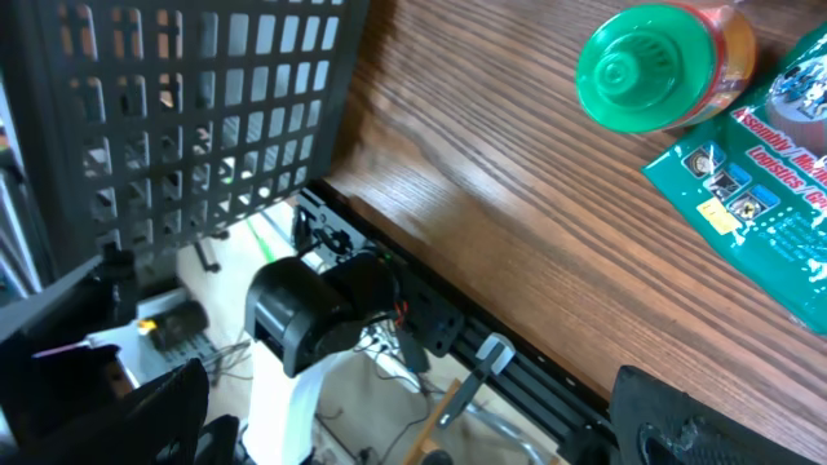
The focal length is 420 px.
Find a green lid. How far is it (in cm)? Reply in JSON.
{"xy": [648, 57], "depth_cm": 12.7}
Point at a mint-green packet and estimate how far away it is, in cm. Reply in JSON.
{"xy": [739, 175], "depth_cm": 23.4}
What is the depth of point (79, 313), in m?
0.202
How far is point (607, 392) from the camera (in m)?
0.343
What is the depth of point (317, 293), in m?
0.327
